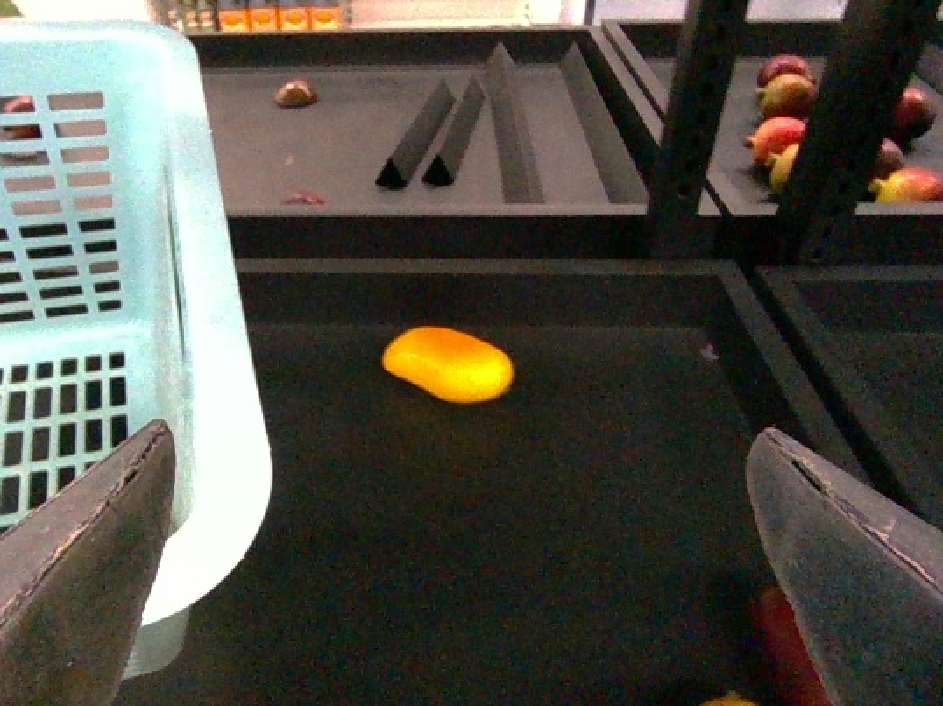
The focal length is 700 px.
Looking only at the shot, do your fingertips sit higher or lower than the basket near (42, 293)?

lower

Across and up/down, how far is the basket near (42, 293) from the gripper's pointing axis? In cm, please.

left 22.4 cm; down 13.7 cm

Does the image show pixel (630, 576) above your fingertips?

no

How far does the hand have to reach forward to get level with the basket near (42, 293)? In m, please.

around 0.282 m

